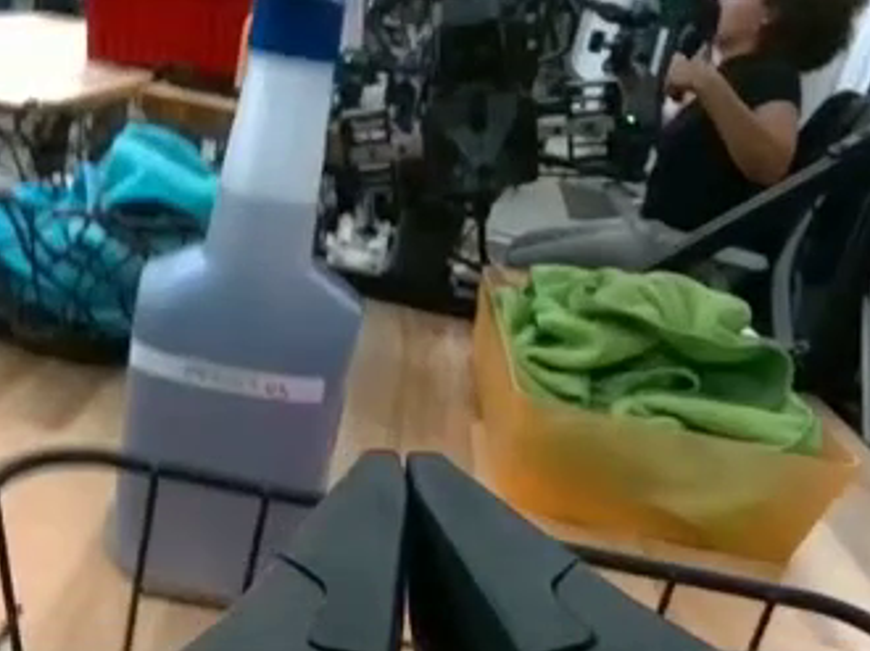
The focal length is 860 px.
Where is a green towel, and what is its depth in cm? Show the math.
Position in the image: (634, 343)
Edge pixels: (503, 315), (792, 374)
Apparent size = sqrt((792 - 503)**2 + (374 - 315)**2) = 295 px
True size ~ 17.9 cm
Distance from the camera = focal length * true size / apparent size = 860 * 17.9 / 295 = 52.2 cm
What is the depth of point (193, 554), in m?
0.35
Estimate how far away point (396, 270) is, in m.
0.77
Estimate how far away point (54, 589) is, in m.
0.34
